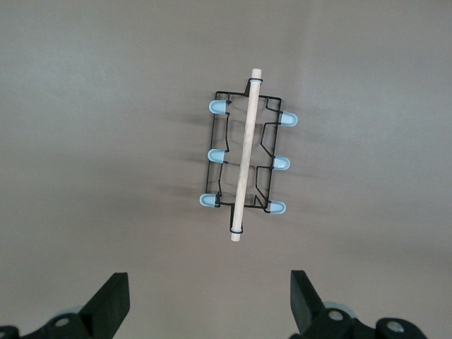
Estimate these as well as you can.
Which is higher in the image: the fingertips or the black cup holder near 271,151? the black cup holder near 271,151
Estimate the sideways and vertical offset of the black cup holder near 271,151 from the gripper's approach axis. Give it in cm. right by 10 cm, up by 7 cm
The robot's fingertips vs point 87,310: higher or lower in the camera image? higher
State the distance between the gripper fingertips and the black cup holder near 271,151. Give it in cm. 43 cm
